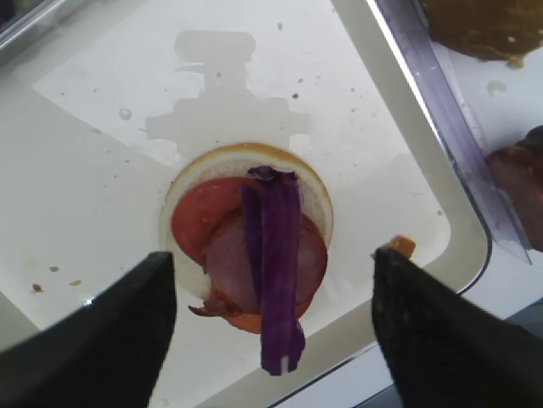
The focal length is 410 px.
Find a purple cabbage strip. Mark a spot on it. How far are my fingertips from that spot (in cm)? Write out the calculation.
Where the fingertips would meet: pixel (275, 280), depth ~ 12.1 cm
Purple cabbage strip: pixel (282, 337), depth ~ 18.3 cm
Ahead = object depth - fingertip depth = 18.3 - 12.1 = 6.2 cm
Right of the fingertips ~ 0.3 cm
Down from the fingertips ~ 3.9 cm
Total distance = sqrt(ahead**2 + right**2 + down**2) = sqrt(6.2**2 + 0.3**2 + 3.9**2) = 7.3 cm
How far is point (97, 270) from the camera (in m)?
0.233
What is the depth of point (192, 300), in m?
0.244
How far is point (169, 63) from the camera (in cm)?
20.3
